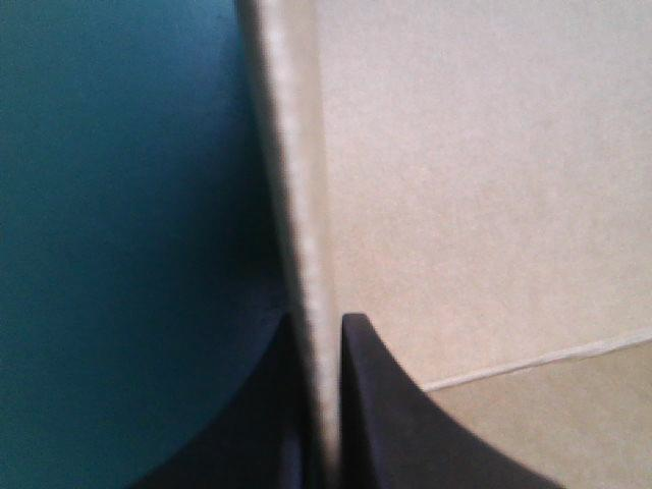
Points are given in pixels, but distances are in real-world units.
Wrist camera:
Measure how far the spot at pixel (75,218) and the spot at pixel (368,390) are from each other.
approximately 0.151 m
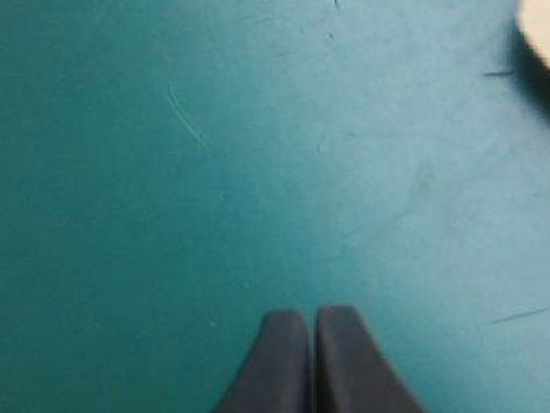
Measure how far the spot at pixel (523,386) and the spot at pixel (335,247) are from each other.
approximately 0.056 m
